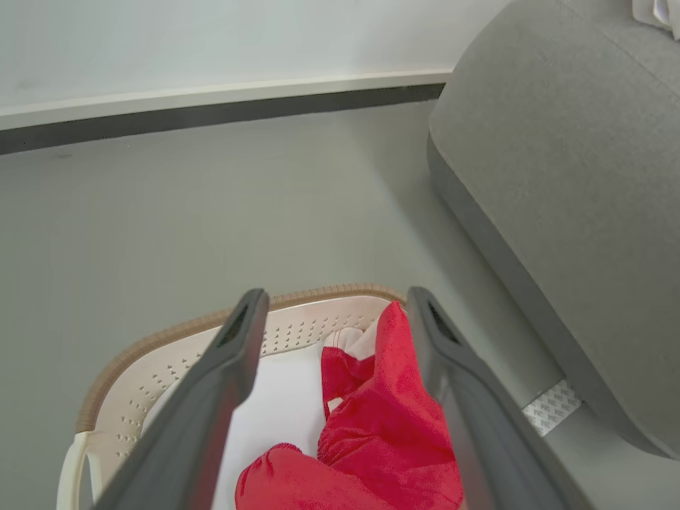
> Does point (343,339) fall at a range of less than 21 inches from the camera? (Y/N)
Y
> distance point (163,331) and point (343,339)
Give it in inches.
7.3
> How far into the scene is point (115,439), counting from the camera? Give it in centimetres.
25.3
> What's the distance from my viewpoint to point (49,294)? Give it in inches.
16.0
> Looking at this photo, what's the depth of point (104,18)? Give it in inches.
16.6
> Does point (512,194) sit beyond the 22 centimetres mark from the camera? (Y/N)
Y
